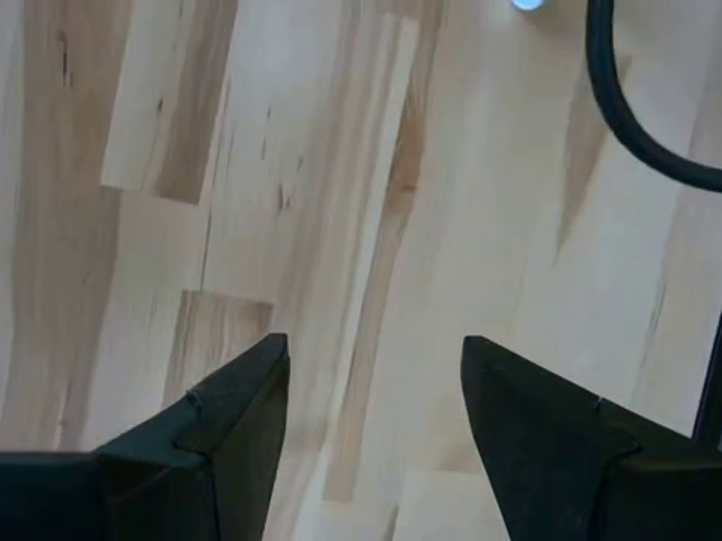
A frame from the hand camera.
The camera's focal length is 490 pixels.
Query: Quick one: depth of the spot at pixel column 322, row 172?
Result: 243 millimeters
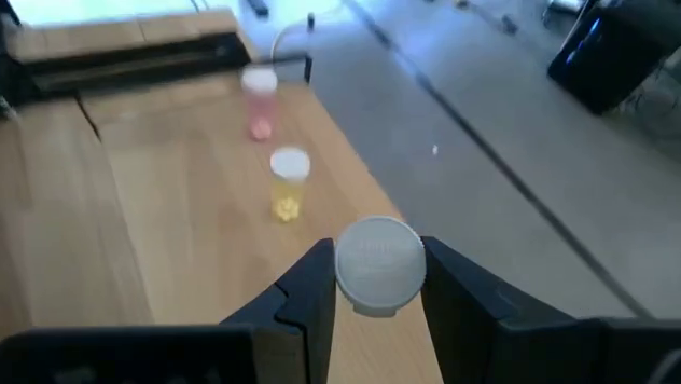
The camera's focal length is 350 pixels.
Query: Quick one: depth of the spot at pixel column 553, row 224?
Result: 1600 millimeters
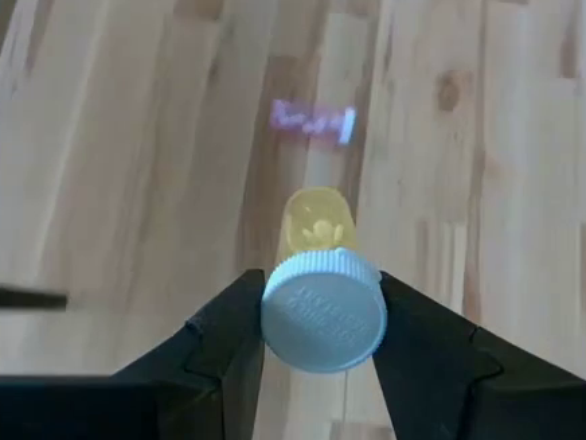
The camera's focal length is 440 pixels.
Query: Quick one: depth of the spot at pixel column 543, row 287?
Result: 343 millimeters
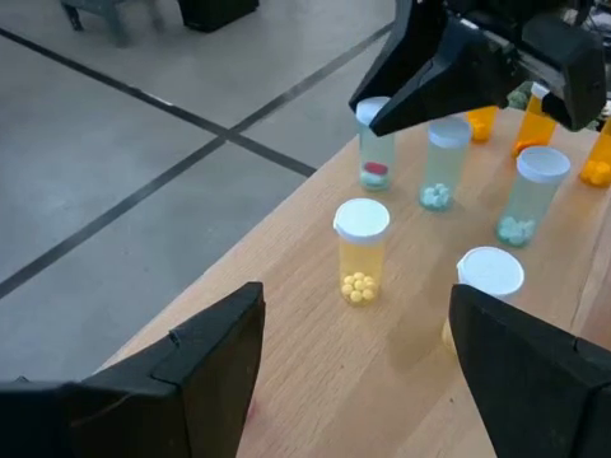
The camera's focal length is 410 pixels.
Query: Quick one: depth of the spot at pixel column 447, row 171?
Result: 264 millimeters
